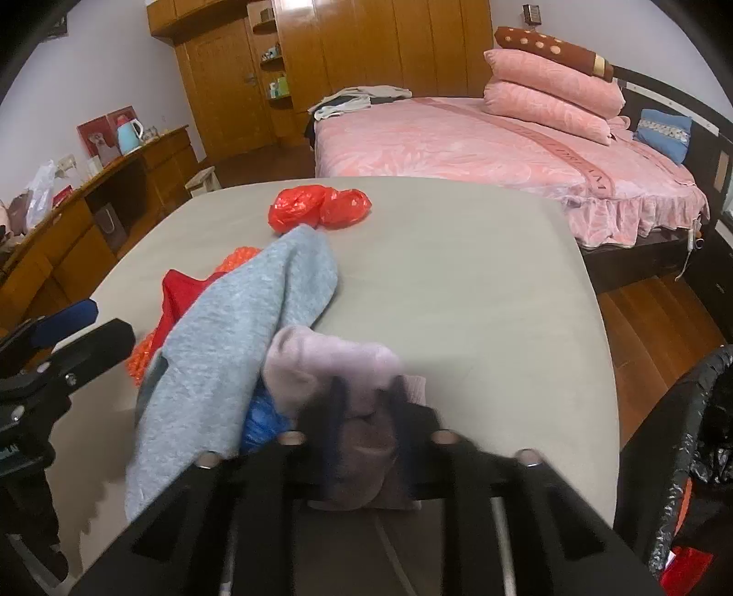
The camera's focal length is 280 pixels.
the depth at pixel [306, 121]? 2.453 m
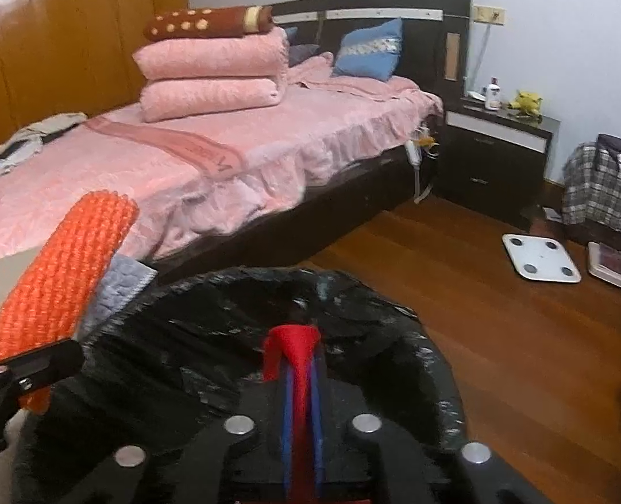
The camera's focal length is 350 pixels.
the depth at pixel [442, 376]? 0.220 m
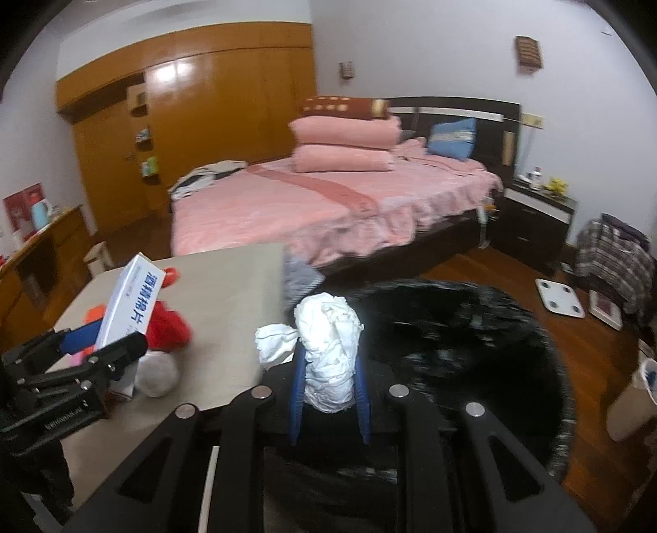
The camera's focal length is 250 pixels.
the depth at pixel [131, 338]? 0.124 m
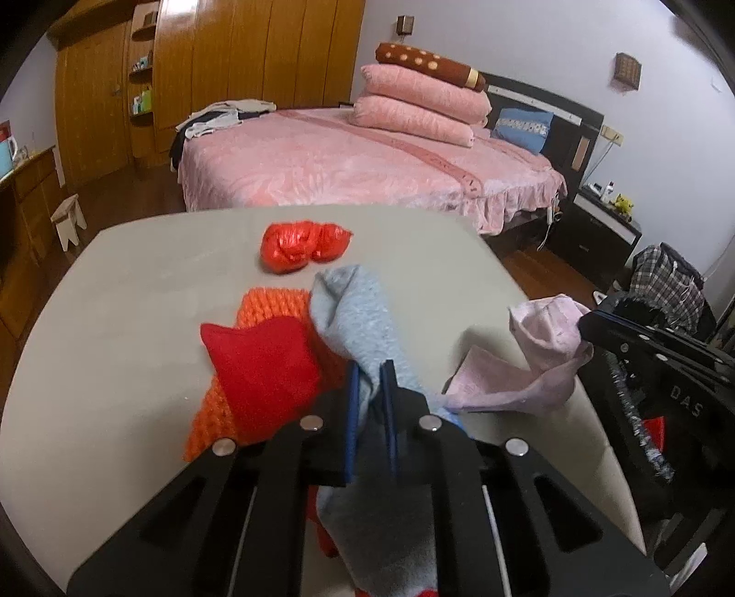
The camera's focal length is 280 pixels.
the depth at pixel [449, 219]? 0.403 m
